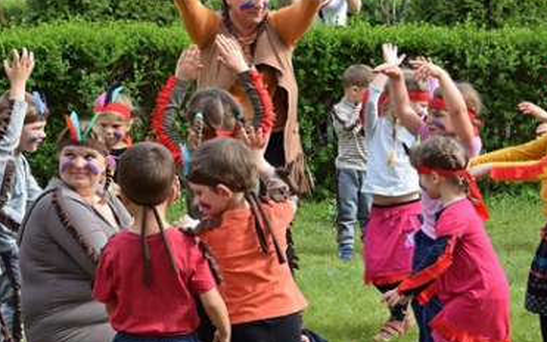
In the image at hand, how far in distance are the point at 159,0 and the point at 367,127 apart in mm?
5494

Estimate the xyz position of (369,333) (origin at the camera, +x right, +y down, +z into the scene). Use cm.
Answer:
(59, 101, 791)

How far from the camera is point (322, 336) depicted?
7.65 metres

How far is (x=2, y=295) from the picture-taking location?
6855 millimetres

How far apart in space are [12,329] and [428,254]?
7.21ft

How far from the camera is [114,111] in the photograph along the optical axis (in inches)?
284

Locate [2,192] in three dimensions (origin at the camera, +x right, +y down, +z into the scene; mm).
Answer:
(-1456, 115, 6874)

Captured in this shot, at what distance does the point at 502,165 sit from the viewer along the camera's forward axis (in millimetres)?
6323

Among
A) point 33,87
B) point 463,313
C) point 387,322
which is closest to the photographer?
point 463,313

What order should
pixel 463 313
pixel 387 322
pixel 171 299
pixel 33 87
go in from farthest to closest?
pixel 33 87, pixel 387 322, pixel 463 313, pixel 171 299

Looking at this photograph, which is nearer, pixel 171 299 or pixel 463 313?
pixel 171 299

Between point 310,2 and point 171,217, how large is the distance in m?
6.06

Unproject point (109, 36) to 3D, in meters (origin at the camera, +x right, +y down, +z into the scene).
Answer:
(-1.54, -1.27, 12.09)

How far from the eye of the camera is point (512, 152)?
6.90 m

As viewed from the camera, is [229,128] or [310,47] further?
[310,47]

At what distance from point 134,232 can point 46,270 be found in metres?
1.92

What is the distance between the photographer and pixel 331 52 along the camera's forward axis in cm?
1251

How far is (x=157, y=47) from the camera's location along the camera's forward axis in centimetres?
1225

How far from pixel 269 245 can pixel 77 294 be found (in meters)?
1.87

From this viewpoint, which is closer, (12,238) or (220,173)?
(220,173)

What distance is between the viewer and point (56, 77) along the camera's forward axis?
39.0ft

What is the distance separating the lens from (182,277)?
460cm

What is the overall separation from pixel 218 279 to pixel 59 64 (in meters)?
7.49
